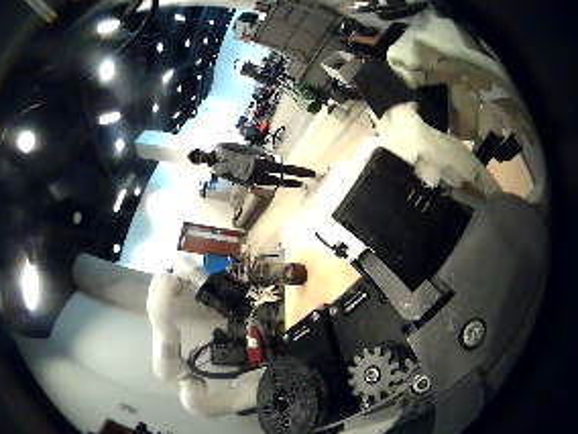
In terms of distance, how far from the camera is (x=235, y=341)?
321mm

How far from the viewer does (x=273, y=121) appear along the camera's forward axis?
4.549 m

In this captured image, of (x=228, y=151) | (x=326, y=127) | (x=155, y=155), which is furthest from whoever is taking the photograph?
(x=155, y=155)

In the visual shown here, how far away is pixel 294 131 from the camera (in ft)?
10.331

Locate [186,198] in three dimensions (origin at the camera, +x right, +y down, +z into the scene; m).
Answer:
(-2.749, -0.519, 3.574)

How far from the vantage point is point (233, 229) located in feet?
13.568

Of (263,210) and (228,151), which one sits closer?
(228,151)

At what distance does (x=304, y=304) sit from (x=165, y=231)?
3.747 m

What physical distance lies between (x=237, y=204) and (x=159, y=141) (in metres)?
2.669

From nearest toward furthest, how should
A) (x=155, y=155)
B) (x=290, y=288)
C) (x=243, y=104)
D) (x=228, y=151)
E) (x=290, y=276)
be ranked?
(x=290, y=276)
(x=290, y=288)
(x=228, y=151)
(x=155, y=155)
(x=243, y=104)

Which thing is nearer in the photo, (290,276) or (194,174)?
(290,276)

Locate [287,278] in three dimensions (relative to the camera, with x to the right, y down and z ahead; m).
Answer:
(-0.001, 0.305, 0.739)

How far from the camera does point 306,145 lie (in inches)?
100.47

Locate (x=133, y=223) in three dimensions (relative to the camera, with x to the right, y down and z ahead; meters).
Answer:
(-3.600, 0.112, 2.473)

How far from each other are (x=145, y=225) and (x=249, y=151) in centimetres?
319.0

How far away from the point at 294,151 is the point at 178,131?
375.7 centimetres

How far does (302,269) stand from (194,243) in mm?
3886

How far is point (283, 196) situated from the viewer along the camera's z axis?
2842 millimetres

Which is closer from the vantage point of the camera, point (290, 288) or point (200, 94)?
point (290, 288)

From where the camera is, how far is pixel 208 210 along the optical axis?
393.4cm

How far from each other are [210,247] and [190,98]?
16.161ft

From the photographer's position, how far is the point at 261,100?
175.28 inches

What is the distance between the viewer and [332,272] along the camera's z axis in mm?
640
